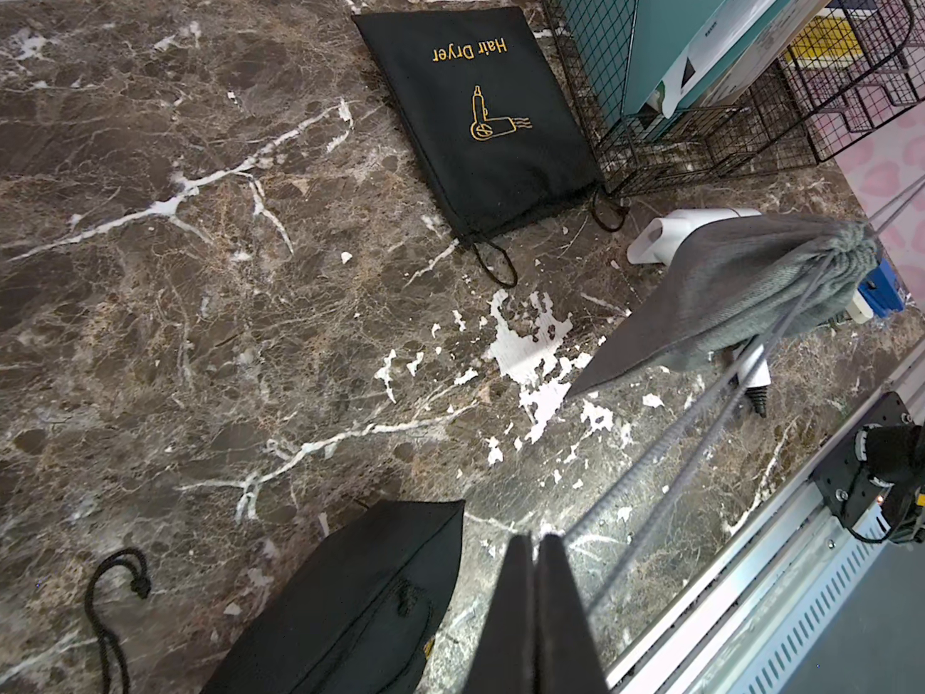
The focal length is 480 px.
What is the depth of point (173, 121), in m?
0.413
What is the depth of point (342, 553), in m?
0.320
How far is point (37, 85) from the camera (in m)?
0.382
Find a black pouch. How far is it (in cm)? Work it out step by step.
Position in the image: (503, 151)
Opposite edges: (432, 11), (536, 219)
Apparent size = sqrt((536 - 432)^2 + (219 - 11)^2) = 233 px
Real size ≈ 23.7 cm
Distance = focal length * real size / apparent size = 480 * 23.7 / 233 = 48.8 cm
